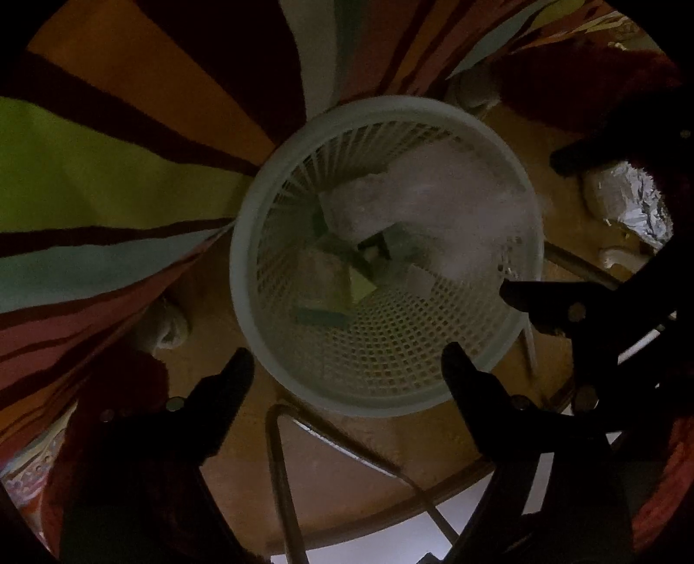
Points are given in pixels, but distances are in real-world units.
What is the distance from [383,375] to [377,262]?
0.138 m

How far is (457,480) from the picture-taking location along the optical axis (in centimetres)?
61.6

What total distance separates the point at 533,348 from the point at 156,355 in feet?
2.703

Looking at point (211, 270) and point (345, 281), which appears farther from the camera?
point (211, 270)

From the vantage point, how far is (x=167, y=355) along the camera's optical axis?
0.406 meters

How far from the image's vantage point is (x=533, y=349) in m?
0.516

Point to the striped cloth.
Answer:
(86, 174)

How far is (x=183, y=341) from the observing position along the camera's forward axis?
1.286 ft

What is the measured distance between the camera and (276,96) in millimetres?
74

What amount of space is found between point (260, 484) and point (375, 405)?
0.618 metres

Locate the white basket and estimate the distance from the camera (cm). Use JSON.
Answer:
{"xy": [260, 226], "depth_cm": 15.5}

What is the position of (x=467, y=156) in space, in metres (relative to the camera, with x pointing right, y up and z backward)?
(0.098, 0.102, -0.183)

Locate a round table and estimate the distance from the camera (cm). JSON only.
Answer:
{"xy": [347, 477], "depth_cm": 56.8}

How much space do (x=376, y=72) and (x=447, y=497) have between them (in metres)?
0.961

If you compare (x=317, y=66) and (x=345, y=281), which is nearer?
(x=317, y=66)

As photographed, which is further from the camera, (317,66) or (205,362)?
(205,362)

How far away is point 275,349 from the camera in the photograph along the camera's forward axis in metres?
0.183

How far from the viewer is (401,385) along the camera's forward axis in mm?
231

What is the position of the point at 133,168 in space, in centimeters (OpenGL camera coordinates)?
(-5.8, 3.1, -5.0)

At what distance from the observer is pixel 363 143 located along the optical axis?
20.4 centimetres
